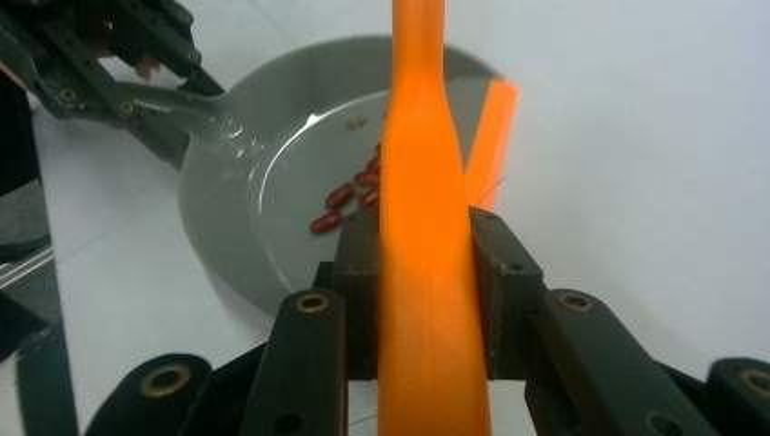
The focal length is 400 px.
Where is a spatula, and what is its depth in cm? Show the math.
Pixel: (422, 227)
Edge pixels: (380, 218), (469, 218)
Size in pixels = 469 - 380 = 89 px
Real size ≈ 2.1 cm
Depth = focal length × real size / size in pixels = 400 × 2.1 / 89 = 9.4 cm
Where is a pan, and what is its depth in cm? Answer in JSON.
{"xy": [255, 218], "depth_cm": 21.6}
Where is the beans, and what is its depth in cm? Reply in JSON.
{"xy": [342, 202], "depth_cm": 20.9}
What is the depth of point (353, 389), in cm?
16.3
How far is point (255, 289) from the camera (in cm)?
17.5
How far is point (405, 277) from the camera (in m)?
0.085
